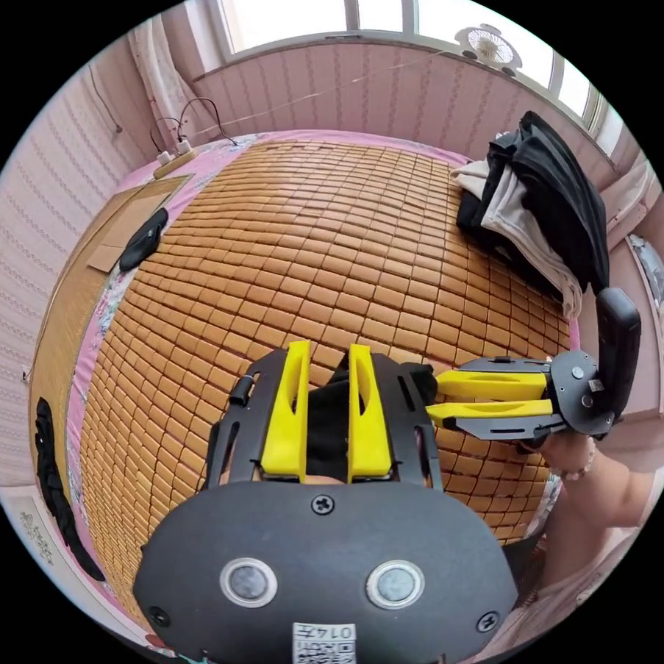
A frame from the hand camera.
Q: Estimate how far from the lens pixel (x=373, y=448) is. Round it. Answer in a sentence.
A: Seen from the camera, pixel (x=373, y=448) lies at a depth of 0.06 meters.
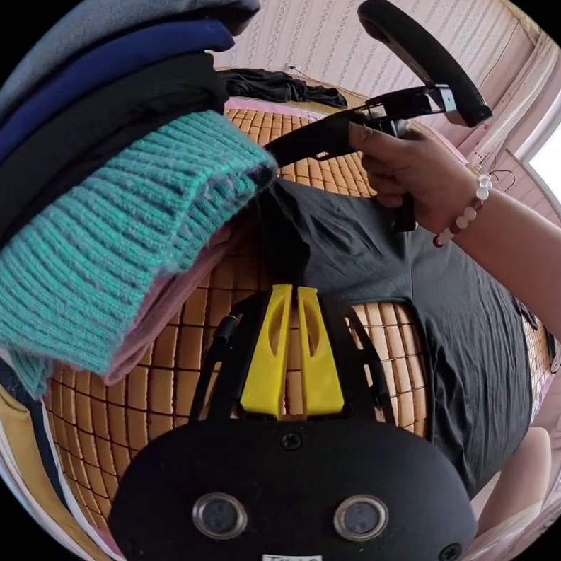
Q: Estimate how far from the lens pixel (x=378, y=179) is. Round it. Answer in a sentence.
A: Seen from the camera, pixel (x=378, y=179) lies at a depth of 0.16 meters.
